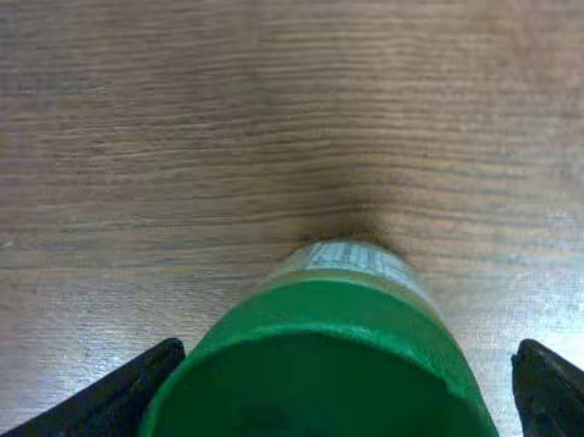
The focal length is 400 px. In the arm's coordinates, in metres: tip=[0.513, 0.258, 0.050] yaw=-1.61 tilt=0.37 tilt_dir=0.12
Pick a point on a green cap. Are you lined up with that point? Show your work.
Green cap: pixel (326, 365)
Where the gripper would land: (345, 361)
Error right in the image ≈ -0.001 m
Error up in the image ≈ 0.013 m
Image right, in the arm's axes = (cos(yaw), sin(yaw)) = (cos(-1.61), sin(-1.61)) = (-0.039, -0.999)
Image up, in the arm's axes = (-sin(yaw), cos(yaw)) = (0.999, -0.039)
Move = error right × image right + error up × image up = -0.001 × (-0.039, -0.999) + 0.013 × (0.999, -0.039) = (0.013, 0.000) m
Target = tip + move = (0.513, 0.258) + (0.013, 0.000) = (0.526, 0.258) m
Distance to move = √(0.013² + 0.000²) = 0.013 m
Lined up (within 0.02 m)? 0.013 < 0.02, so yes
